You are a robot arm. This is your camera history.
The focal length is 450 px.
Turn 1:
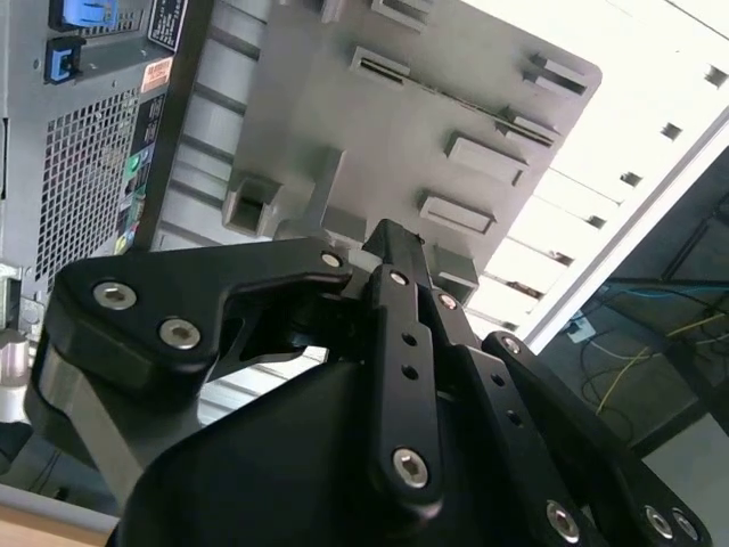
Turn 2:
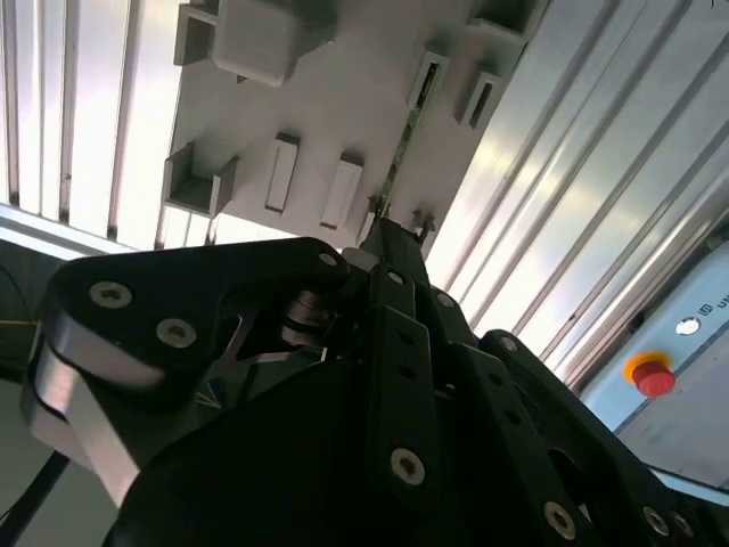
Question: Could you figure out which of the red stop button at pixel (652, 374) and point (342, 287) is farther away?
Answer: the red stop button at pixel (652, 374)

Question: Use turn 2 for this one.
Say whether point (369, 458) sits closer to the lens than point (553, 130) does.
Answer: yes

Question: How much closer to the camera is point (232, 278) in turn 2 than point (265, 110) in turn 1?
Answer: 22.3 centimeters

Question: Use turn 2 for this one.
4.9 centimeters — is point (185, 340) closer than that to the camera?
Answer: no

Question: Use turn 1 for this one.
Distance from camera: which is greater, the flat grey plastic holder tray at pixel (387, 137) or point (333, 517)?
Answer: the flat grey plastic holder tray at pixel (387, 137)

